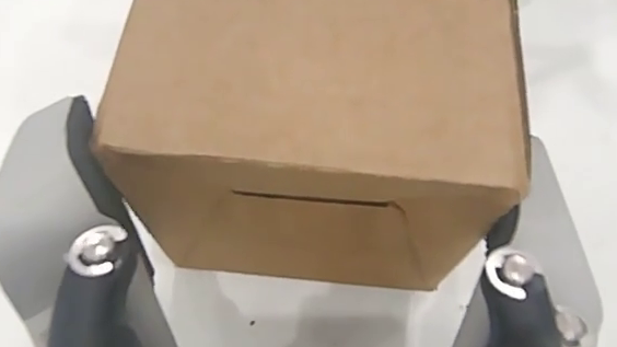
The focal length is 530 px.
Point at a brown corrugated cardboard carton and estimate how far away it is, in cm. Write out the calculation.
Location: (315, 102)
Edge pixels: (120, 40), (524, 89)
Apparent size = sqrt((524 - 120)**2 + (89 - 40)**2) = 407 px
True size ~ 7.7 cm
Depth = focal length * true size / apparent size = 530 * 7.7 / 407 = 10.0 cm
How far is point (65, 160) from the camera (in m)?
0.093
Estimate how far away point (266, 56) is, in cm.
9.9
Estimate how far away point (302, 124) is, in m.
0.093
